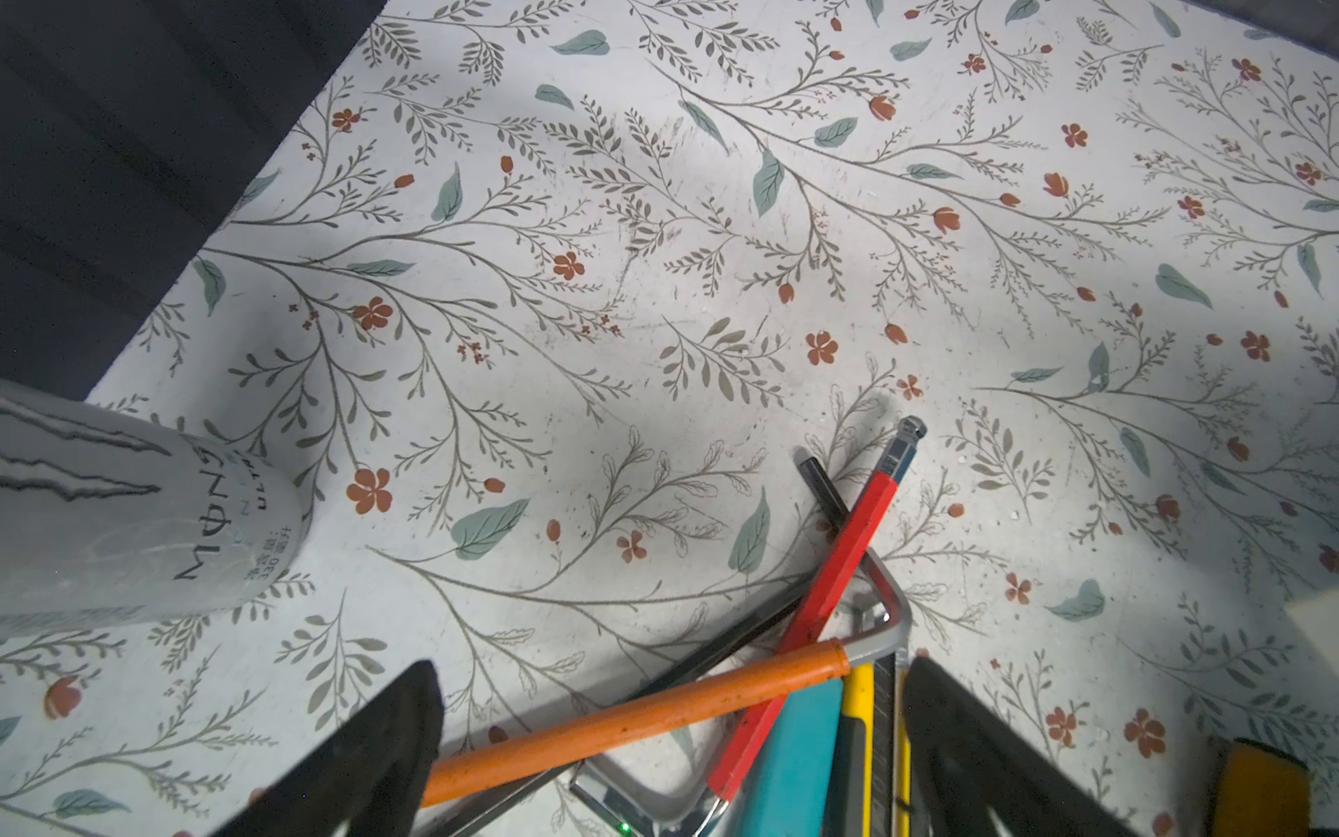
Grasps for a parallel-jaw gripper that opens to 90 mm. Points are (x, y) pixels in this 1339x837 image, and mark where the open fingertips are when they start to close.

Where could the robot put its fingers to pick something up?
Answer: [[713, 581], [835, 732]]

